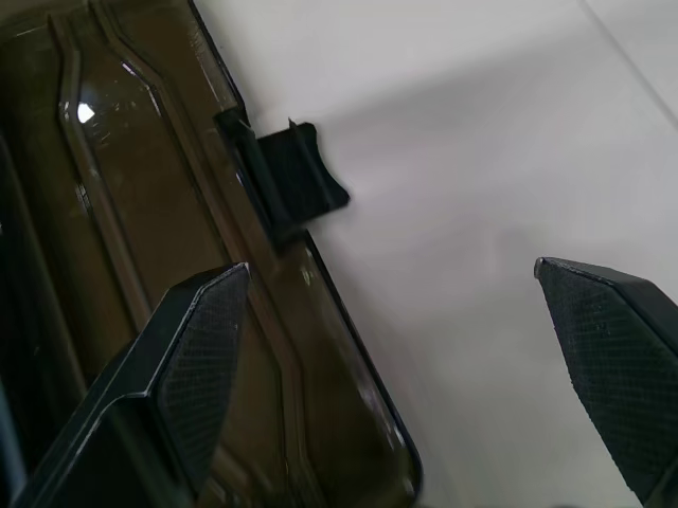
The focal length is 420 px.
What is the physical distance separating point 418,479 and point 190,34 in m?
0.161

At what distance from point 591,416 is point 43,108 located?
0.582ft

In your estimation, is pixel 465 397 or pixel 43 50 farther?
pixel 43 50

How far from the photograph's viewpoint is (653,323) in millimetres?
65

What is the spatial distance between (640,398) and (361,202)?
8.3cm

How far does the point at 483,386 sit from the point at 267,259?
70 millimetres

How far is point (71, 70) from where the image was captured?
0.471 feet

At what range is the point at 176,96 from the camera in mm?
143

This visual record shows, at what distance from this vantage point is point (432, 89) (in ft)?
0.467

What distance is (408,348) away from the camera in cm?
11.4

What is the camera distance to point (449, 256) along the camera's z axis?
0.123 meters

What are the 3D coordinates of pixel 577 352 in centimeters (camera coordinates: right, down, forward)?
(4.9, 2.0, 8.4)

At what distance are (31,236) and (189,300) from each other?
8.4cm

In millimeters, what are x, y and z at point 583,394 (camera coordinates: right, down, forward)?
(49, 28, 81)

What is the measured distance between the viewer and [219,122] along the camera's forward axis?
0.137 meters

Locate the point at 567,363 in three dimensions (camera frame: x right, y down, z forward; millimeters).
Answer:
(49, 23, 88)

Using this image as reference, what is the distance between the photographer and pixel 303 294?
0.124 meters

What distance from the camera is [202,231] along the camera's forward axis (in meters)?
0.129

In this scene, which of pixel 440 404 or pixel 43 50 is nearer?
pixel 440 404

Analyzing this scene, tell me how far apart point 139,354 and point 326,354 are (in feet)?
0.207
